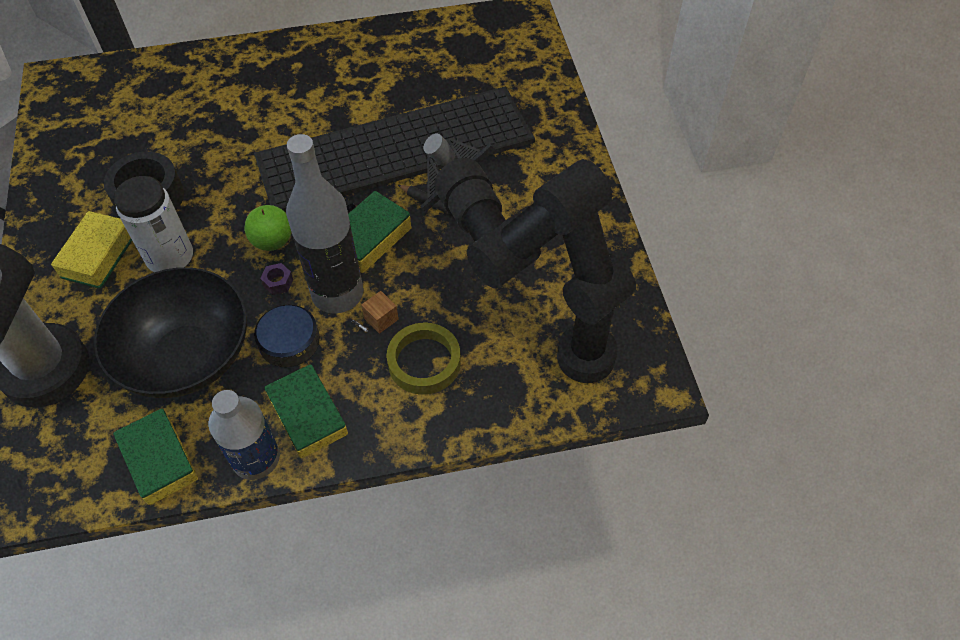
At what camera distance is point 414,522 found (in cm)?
174.7

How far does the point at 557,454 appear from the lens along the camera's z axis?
1826mm

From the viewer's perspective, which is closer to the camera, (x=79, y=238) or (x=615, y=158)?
(x=79, y=238)

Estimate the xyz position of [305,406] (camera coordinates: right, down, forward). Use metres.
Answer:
(-0.226, 0.112, 1.123)

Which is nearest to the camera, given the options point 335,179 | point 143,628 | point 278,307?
point 278,307

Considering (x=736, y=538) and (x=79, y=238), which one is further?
(x=736, y=538)

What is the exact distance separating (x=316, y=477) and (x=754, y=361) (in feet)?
3.882

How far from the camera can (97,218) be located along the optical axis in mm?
1288

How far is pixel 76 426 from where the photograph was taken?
1143 millimetres

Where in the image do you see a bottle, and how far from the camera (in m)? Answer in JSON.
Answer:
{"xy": [322, 233], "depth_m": 1.086}

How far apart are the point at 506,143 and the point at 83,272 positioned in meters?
0.665

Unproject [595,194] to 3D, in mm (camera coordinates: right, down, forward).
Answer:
(127, -139, 957)

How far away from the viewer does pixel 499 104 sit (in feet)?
4.738

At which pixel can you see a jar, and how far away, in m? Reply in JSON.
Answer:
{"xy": [153, 223], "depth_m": 1.179}

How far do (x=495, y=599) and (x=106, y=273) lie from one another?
924mm

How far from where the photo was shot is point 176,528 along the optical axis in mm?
1743

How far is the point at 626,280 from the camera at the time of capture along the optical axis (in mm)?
1033

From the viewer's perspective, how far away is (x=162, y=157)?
133.7cm

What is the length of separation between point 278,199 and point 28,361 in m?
0.422
